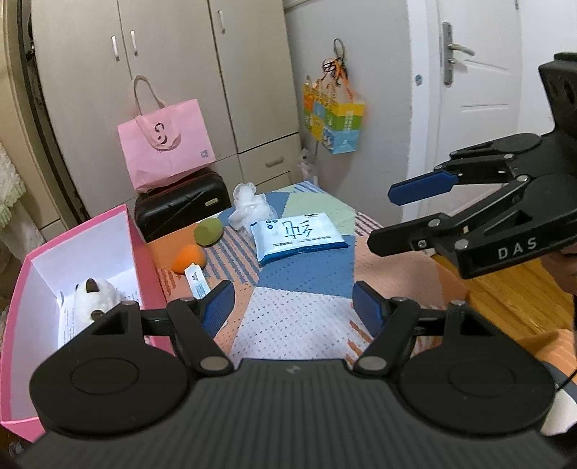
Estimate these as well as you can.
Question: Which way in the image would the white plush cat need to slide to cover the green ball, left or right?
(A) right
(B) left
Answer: (A)

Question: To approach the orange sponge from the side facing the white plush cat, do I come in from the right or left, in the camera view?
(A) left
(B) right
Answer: (A)

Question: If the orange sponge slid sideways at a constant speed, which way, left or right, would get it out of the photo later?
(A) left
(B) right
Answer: (B)

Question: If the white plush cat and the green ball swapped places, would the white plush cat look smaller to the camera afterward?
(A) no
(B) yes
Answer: (B)

